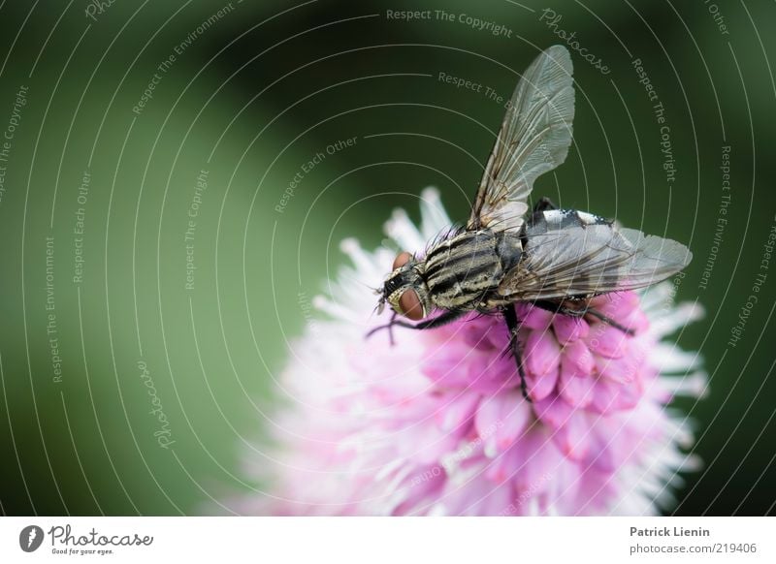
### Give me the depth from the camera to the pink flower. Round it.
0.04 meters.

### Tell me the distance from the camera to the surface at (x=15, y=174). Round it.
0.06 meters.

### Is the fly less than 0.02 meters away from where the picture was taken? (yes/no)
No.

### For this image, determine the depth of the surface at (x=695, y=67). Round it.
0.06 meters.

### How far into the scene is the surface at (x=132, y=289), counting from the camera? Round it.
0.06 meters.

